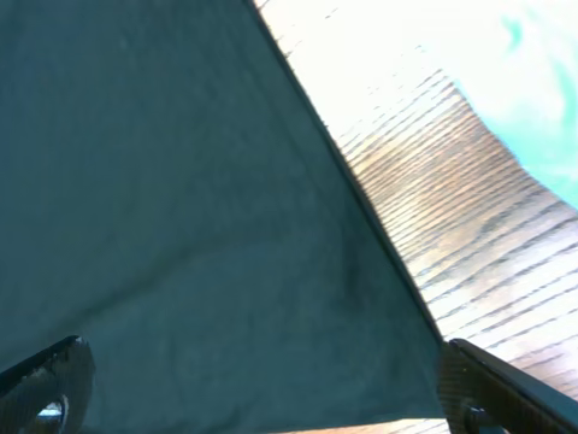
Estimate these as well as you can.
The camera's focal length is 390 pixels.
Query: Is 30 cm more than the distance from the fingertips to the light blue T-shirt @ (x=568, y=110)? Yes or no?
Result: yes
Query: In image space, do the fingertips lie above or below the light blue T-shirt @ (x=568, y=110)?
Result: below
